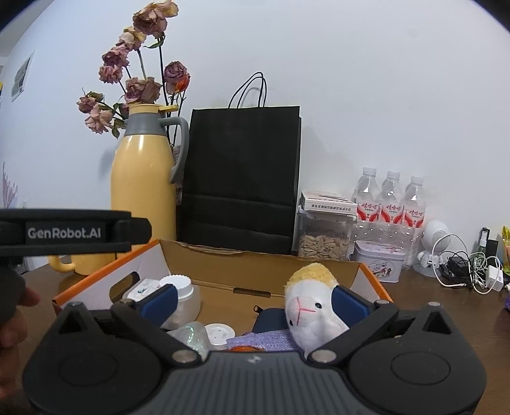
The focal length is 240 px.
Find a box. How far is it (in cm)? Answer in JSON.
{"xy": [324, 234], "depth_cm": 43.9}
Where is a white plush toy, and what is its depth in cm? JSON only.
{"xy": [314, 323], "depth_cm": 17.3}
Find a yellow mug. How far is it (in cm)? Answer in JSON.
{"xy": [85, 264], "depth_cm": 33.7}
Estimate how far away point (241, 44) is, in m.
0.492
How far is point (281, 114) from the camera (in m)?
0.418
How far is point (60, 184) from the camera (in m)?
0.784
